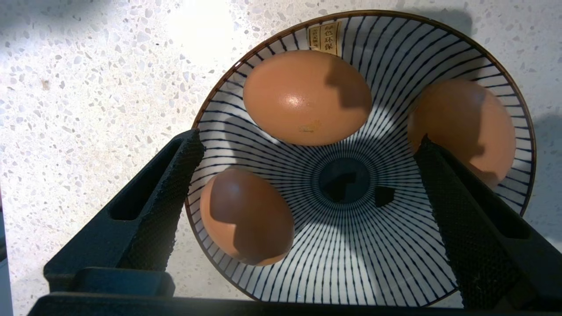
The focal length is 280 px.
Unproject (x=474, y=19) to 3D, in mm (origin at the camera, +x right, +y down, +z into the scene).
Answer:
(99, -72, 147)

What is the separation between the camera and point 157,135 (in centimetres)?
17.4

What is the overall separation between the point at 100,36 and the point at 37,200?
12.5cm

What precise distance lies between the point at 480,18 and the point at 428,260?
0.144 meters

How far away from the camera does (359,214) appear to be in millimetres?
184

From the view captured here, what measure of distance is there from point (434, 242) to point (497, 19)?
13.1 cm

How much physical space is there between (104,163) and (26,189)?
6.2 centimetres

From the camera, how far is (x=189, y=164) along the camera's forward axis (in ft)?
0.367

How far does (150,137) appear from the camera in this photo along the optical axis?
175 mm

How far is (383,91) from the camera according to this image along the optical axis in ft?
0.505

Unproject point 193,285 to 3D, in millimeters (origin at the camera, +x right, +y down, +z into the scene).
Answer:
(-69, 98, 217)

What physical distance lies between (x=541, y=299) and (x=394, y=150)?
11.0 centimetres

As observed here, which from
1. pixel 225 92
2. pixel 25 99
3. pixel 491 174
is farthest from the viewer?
pixel 25 99

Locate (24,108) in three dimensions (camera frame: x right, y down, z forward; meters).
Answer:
(-0.157, -0.030, 0.170)

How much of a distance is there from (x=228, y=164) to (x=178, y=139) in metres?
0.060

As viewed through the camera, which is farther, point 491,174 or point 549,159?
point 549,159

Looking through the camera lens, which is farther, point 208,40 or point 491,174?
point 208,40

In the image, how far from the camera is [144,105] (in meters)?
0.168

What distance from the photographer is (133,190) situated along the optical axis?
8.6 centimetres

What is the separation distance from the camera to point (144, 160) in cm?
18.1

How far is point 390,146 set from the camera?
0.166 metres

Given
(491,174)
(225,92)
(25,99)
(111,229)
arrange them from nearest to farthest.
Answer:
(111,229), (491,174), (225,92), (25,99)

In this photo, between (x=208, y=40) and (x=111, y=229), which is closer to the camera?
(x=111, y=229)
